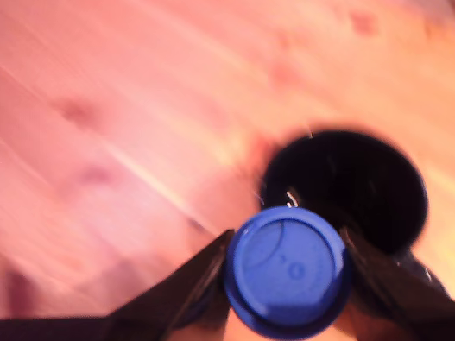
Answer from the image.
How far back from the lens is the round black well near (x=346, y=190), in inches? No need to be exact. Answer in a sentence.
The camera sees the round black well near (x=346, y=190) at a depth of 10 in.
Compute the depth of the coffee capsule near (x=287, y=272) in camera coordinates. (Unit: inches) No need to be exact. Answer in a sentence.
The coffee capsule near (x=287, y=272) has a depth from the camera of 4 in.
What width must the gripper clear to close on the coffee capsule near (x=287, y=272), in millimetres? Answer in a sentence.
The true width of the coffee capsule near (x=287, y=272) is 35 mm.
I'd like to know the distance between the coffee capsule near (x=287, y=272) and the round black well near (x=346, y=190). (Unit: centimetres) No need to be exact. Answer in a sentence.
The round black well near (x=346, y=190) lies at a distance from the coffee capsule near (x=287, y=272) of about 14 cm.
